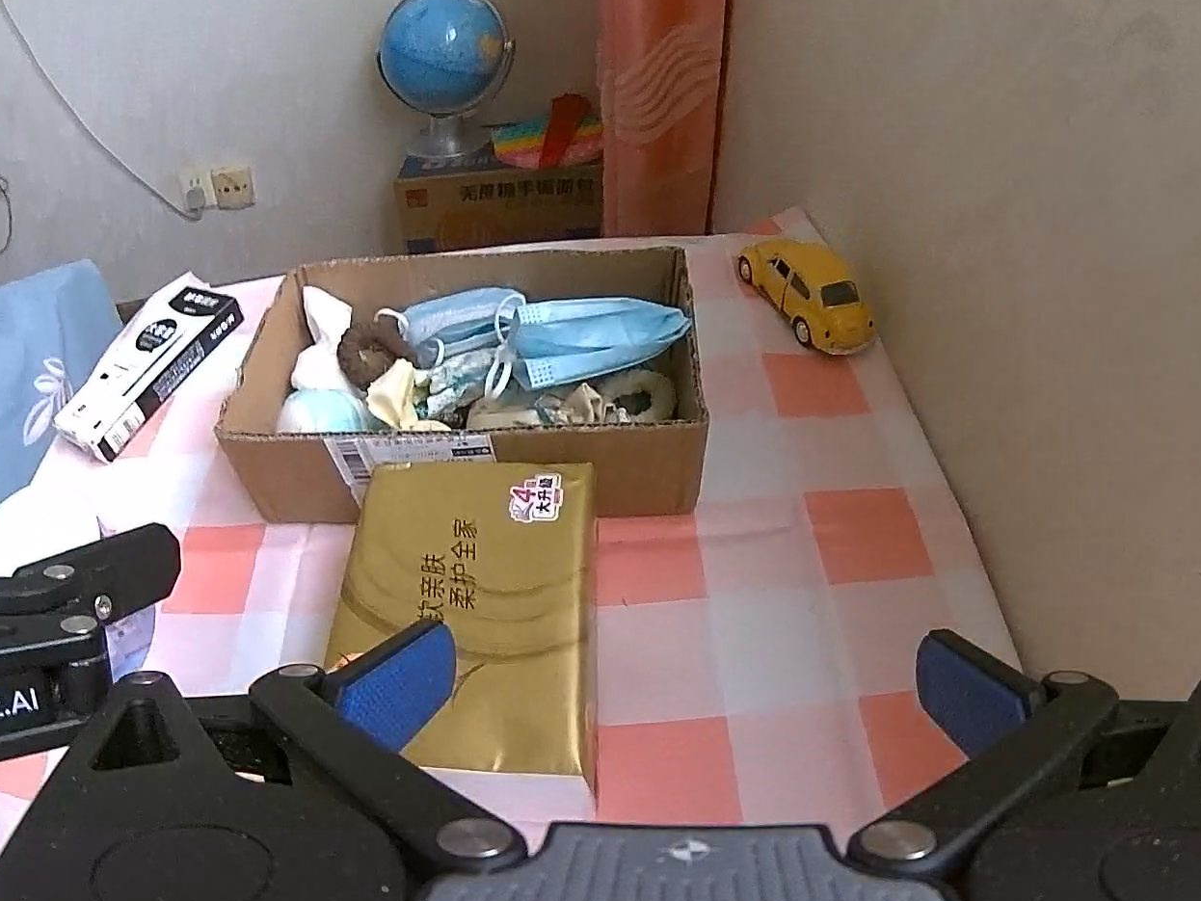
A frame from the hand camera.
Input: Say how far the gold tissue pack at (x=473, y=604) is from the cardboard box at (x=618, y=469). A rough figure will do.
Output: 4 in
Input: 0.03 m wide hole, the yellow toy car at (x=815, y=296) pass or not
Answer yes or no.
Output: No
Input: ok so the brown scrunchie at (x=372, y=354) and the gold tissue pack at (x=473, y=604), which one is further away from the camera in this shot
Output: The brown scrunchie
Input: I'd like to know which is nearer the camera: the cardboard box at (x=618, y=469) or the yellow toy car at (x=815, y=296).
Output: The cardboard box
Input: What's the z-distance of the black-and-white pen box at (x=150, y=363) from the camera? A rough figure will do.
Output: 15 in
